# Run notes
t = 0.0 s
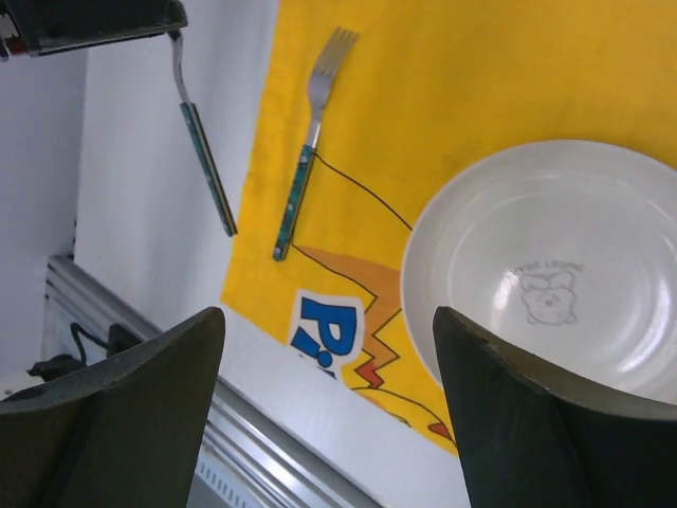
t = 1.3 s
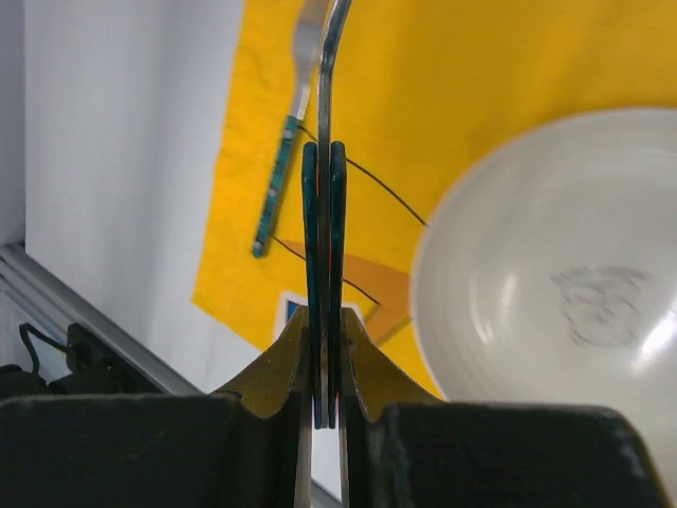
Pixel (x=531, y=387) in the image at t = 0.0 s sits 0.08 m from the camera.
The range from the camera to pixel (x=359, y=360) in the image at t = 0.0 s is 0.38 m.
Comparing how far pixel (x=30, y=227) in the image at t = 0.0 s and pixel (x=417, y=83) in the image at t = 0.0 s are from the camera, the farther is pixel (x=30, y=227) in the image at t = 0.0 s.
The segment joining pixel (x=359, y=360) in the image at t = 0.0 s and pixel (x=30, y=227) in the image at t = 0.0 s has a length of 0.60 m.
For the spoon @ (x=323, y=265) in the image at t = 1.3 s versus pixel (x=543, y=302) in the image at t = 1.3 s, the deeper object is pixel (x=543, y=302) in the image at t = 1.3 s.
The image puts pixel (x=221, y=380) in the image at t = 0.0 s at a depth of 0.49 m.
